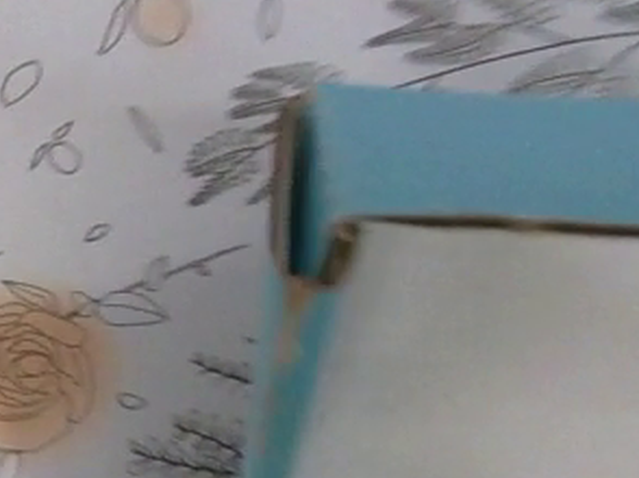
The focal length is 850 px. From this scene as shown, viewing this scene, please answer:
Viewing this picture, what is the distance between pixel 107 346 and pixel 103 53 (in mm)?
49

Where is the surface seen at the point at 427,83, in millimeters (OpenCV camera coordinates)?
(18, -27, 159)

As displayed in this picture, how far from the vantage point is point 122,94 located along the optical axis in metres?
0.14

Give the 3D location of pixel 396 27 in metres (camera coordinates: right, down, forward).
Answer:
(0.013, -0.037, 0.156)

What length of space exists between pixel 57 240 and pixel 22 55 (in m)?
0.03

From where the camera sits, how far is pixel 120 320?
0.469 ft

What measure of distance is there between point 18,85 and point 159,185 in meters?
0.03

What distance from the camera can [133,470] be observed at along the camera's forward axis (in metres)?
0.14

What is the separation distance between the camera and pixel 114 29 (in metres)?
0.14

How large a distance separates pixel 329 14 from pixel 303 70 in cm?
1.1

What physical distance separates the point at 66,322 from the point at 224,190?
0.117 ft

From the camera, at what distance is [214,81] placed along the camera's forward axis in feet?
0.48

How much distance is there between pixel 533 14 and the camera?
16.4 cm

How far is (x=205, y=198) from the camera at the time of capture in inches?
5.78

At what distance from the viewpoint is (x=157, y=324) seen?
5.71 inches

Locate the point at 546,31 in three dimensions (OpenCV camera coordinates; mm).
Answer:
(40, -37, 165)

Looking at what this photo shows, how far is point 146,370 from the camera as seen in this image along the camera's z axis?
0.475 ft
